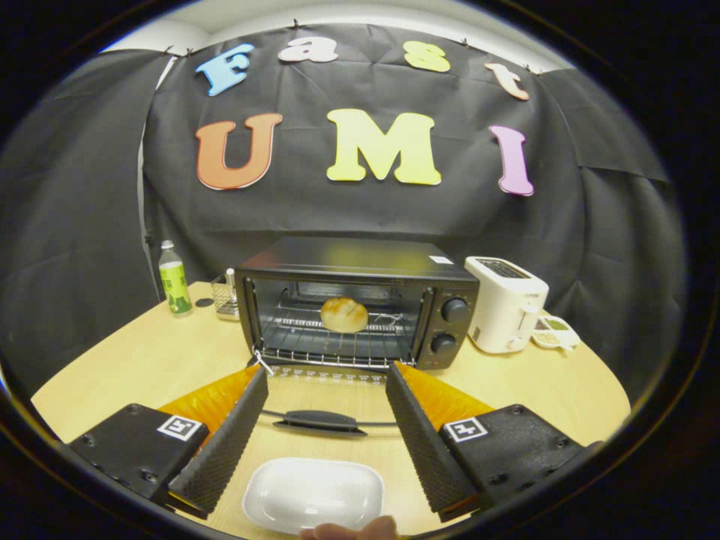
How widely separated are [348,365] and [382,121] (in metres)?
0.784

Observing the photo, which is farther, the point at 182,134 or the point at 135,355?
the point at 182,134

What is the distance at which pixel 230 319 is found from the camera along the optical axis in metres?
0.468

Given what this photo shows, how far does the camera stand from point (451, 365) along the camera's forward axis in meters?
0.373

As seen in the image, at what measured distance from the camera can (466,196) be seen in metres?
0.689

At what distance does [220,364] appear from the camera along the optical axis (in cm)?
32.9

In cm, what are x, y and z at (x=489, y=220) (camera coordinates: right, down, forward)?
(44.2, -18.8, 71.4)

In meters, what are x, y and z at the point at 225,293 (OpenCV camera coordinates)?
(-0.306, 0.062, 0.489)

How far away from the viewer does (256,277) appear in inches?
11.56

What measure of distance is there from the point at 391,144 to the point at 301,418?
79.7cm

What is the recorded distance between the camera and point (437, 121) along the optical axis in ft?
2.112

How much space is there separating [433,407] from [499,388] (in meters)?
0.328

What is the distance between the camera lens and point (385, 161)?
26.25 inches

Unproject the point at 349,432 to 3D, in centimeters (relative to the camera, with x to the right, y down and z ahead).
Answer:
(-0.5, 21.5, 21.7)

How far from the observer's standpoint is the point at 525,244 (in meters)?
0.747

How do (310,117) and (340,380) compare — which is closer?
(340,380)

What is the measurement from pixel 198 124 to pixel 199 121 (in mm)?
21

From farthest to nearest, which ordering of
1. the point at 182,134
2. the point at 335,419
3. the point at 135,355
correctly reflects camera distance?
the point at 182,134, the point at 135,355, the point at 335,419

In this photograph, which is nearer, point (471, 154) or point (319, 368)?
point (319, 368)

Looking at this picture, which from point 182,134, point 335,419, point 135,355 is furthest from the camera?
point 182,134

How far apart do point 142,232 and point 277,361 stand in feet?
2.542

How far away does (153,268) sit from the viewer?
65.8cm

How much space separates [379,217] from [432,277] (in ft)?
1.488
